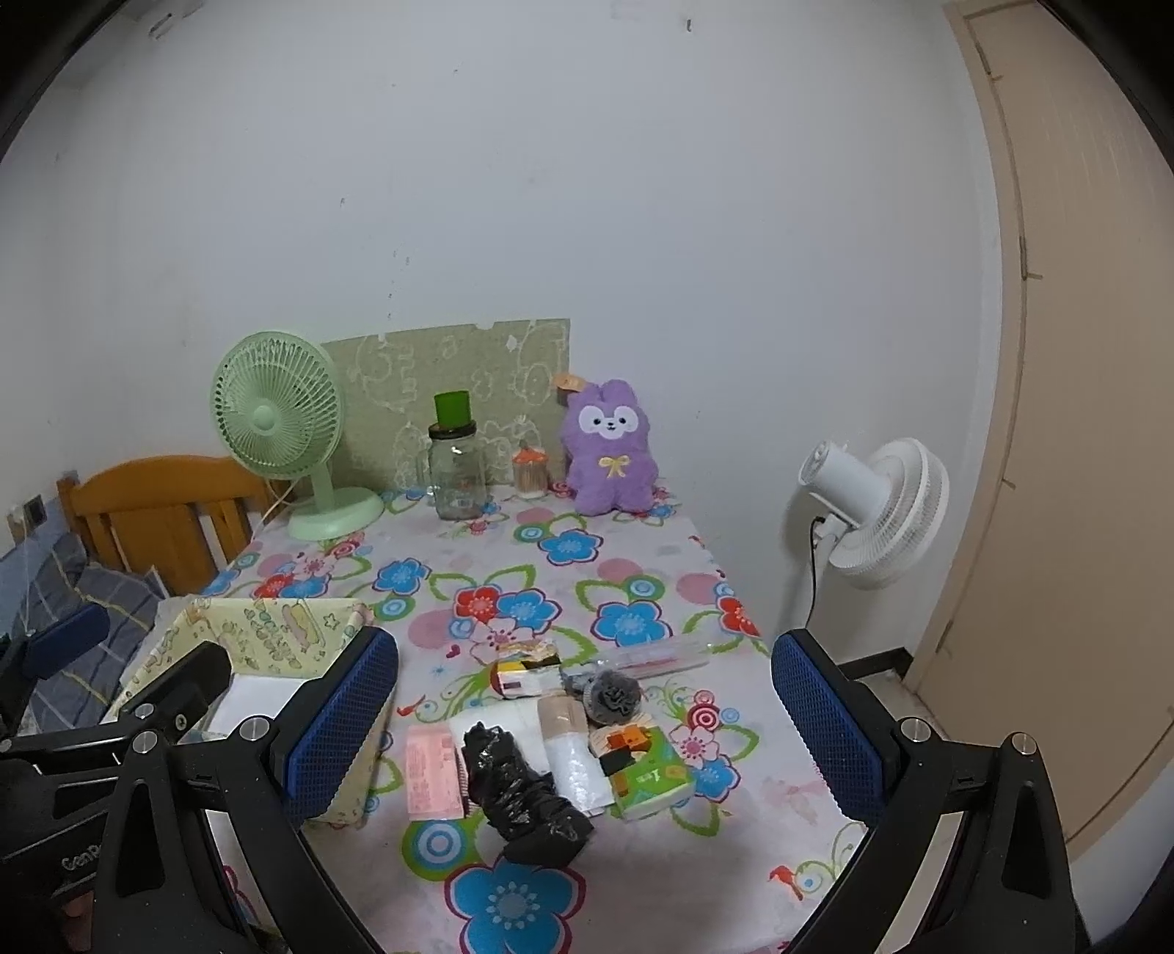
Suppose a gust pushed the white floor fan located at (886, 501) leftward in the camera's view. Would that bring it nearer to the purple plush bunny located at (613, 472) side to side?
Yes.
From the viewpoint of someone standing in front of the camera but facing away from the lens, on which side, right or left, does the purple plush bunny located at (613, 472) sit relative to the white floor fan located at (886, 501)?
Left.
